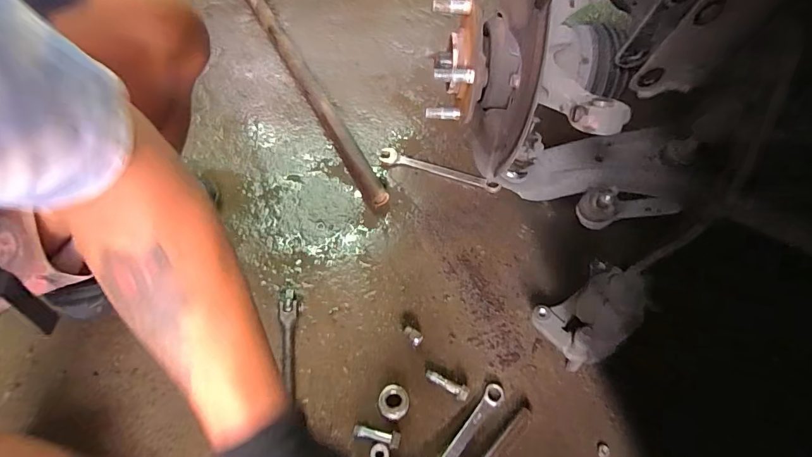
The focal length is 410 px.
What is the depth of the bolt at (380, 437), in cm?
54.3
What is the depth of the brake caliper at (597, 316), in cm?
55.8
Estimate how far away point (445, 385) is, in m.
0.564
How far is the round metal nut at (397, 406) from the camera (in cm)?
55.7
